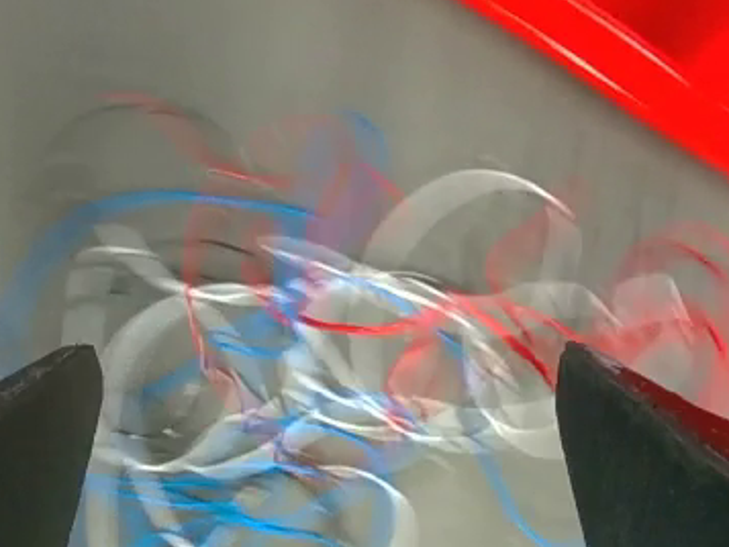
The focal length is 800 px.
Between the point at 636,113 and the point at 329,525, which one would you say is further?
the point at 329,525

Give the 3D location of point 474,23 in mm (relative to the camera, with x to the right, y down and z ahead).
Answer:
(48, -109, 350)

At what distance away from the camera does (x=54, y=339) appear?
0.33m

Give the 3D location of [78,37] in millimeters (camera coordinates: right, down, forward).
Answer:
(-116, -96, 316)

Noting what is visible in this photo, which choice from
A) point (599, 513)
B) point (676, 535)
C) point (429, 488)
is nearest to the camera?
point (676, 535)

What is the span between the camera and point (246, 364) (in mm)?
352

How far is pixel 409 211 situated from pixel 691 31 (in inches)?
5.63

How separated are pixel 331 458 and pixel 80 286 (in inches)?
5.37

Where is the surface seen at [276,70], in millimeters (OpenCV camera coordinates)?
(-37, -86, 335)

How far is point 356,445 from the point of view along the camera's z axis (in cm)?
36.9

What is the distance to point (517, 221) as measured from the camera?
368 millimetres

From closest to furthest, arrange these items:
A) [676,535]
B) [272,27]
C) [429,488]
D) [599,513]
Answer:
[676,535], [599,513], [272,27], [429,488]

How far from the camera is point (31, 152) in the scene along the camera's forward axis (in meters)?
0.32

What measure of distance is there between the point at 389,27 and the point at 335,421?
0.578ft

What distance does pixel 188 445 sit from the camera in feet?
1.16

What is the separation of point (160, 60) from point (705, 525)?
0.942ft

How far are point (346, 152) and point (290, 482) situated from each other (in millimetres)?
152

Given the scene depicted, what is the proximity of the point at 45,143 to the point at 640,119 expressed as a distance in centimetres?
24.9

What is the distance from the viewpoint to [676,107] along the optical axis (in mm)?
332

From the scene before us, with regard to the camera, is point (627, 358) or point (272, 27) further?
point (627, 358)

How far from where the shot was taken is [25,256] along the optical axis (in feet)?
1.07

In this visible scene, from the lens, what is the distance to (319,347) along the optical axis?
1.175ft
